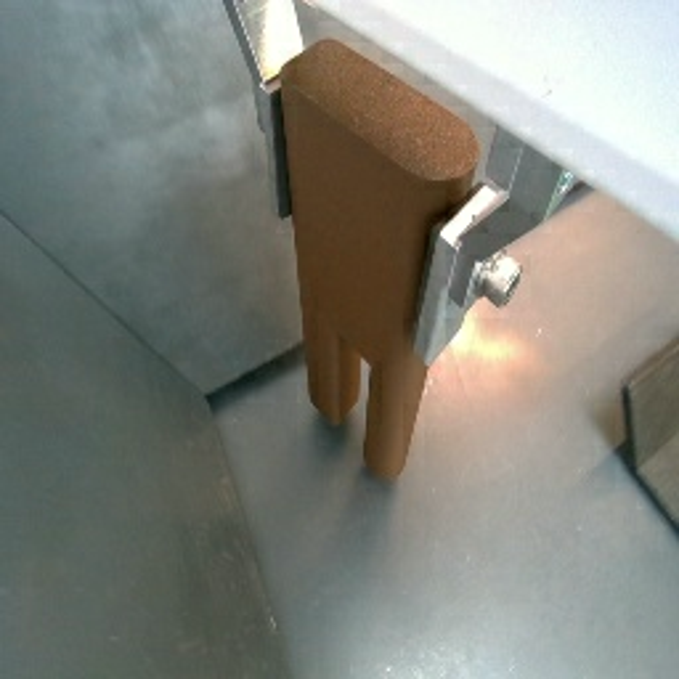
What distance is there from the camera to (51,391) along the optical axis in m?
0.18

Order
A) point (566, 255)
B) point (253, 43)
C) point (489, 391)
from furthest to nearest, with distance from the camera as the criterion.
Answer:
point (566, 255), point (489, 391), point (253, 43)

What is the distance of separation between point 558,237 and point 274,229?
22.2 cm

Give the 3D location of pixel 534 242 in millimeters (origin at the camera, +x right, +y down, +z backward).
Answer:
(157, -58, -320)

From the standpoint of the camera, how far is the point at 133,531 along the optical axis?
6.77 inches

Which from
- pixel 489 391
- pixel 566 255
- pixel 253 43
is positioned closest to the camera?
pixel 253 43

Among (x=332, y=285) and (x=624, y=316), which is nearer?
(x=332, y=285)

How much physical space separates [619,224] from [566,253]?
2.18 inches

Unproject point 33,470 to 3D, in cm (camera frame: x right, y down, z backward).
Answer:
(-11.3, 3.7, -15.6)

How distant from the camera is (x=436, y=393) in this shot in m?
0.26

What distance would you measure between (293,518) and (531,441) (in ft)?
0.48

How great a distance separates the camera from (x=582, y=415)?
25.4 cm

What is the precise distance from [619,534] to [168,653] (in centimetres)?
22.8

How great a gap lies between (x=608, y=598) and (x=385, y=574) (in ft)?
0.37

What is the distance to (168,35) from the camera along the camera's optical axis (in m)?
0.23

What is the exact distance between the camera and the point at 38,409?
17.0 cm

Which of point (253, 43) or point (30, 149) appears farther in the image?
point (30, 149)

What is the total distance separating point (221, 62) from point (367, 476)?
0.659ft

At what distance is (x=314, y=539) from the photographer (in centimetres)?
22.4

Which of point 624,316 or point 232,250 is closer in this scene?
point 232,250

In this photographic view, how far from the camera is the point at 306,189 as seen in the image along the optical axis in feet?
0.50

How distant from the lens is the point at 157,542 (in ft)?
0.58

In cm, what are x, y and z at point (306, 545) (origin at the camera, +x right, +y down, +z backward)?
(-1.4, 8.2, -22.3)
